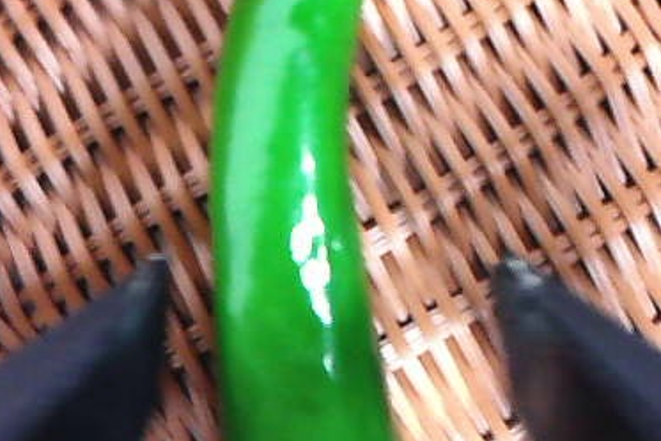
**Question:** What's the offset between my fingertips and the pepper at x=295, y=227, per axis of my own frame in m? Tell me briefly.
**Answer:** Roughly 0.006 meters to the left, 0.012 meters up and 0.004 meters back.

